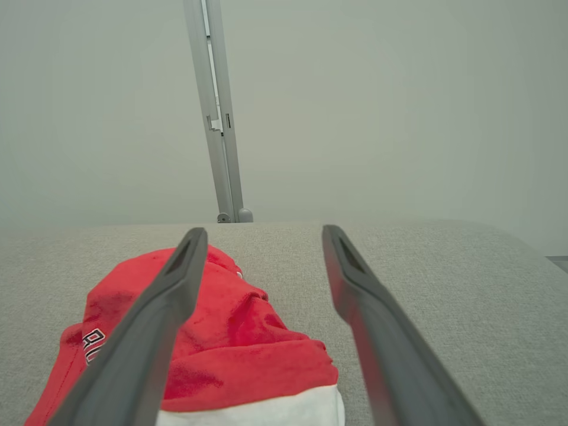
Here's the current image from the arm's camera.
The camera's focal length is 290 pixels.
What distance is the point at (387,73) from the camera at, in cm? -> 66.0cm.
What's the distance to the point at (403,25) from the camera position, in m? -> 0.620m.
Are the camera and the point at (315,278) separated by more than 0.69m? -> No.
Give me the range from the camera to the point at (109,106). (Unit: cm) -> 68.2cm.
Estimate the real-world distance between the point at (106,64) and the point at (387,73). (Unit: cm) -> 64.5cm.
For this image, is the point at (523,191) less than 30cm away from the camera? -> No.
